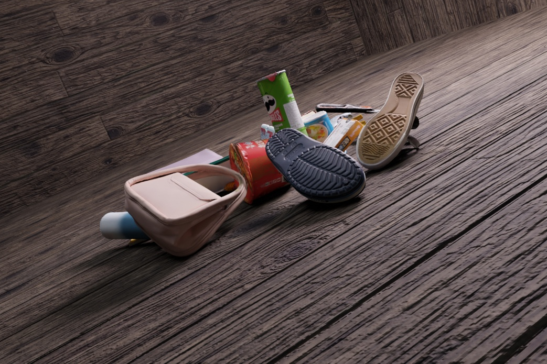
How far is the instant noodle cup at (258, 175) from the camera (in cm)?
104.9
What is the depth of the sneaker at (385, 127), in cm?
97.7
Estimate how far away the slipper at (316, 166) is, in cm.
90.6
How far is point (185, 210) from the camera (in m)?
0.90
